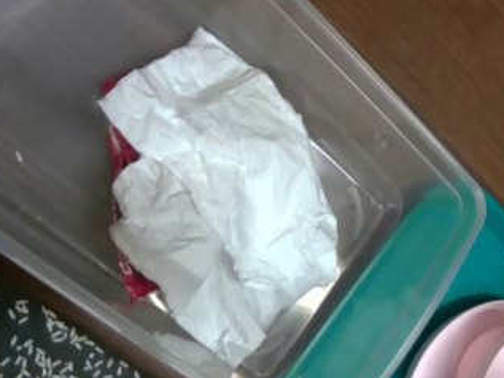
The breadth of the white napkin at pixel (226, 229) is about 17.8 cm.
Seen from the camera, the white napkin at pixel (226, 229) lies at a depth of 30.6 cm.
